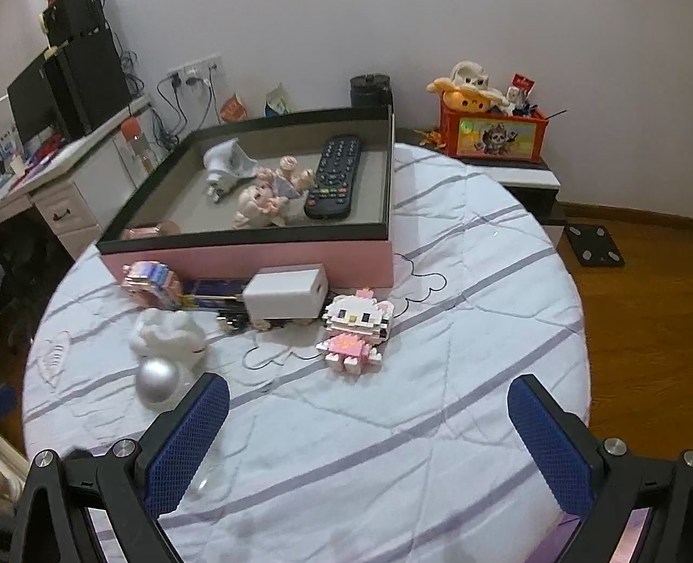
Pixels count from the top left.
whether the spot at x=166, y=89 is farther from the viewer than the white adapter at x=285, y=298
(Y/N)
Y
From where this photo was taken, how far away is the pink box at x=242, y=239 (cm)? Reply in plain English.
The distance between the lens and the pink box at x=242, y=239 is 23 centimeters.
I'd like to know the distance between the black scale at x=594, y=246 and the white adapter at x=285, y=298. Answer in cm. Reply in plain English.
A string stretched from the black scale at x=594, y=246 to the white adapter at x=285, y=298 would measure 148 centimeters.
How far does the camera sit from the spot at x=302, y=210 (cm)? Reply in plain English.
The spot at x=302, y=210 appears at a camera distance of 33 centimeters.
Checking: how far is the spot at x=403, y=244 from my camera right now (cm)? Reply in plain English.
The distance from the camera to the spot at x=403, y=244 is 28 centimeters.
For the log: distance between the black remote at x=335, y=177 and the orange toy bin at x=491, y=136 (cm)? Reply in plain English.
Between the black remote at x=335, y=177 and the orange toy bin at x=491, y=136, the distance is 79 centimeters.
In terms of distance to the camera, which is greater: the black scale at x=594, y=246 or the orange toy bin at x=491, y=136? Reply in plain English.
Between the black scale at x=594, y=246 and the orange toy bin at x=491, y=136, the one lying at greater depth is the black scale.
